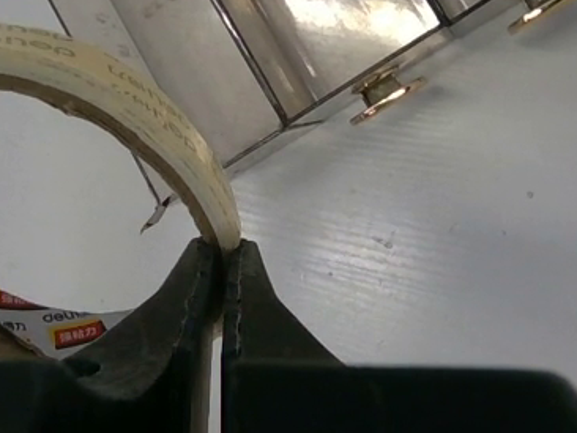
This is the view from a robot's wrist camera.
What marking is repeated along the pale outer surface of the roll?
The brand name "deli"
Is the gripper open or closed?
The gripper is closed on the edge of a roll of tape.
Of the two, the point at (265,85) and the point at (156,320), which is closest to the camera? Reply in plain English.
The point at (156,320) is closer.
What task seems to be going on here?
The gripper seems to be picking up or moving a roll of tape.
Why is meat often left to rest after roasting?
So it keeps more of its juices
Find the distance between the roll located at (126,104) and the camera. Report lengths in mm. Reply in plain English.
Around 113 millimetres.
